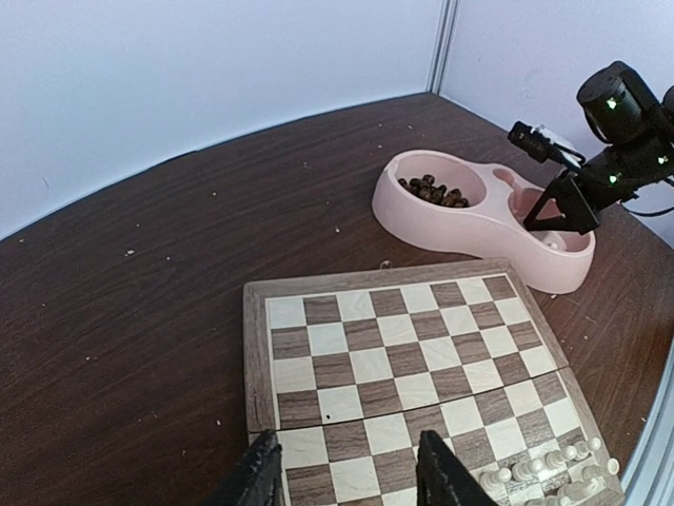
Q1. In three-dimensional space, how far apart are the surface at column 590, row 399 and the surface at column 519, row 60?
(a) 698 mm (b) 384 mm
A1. (a)

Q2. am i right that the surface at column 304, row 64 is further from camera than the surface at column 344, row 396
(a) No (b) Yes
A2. (b)

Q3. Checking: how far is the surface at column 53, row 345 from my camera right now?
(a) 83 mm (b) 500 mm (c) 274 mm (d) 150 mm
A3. (c)

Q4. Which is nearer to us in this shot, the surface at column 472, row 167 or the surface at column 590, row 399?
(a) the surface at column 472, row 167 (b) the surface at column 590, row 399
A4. (b)

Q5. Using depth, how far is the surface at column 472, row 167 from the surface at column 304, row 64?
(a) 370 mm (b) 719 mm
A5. (a)

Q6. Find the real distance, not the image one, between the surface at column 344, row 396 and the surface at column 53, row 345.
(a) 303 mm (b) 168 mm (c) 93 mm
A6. (a)

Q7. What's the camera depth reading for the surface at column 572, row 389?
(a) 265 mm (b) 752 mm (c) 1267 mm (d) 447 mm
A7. (a)

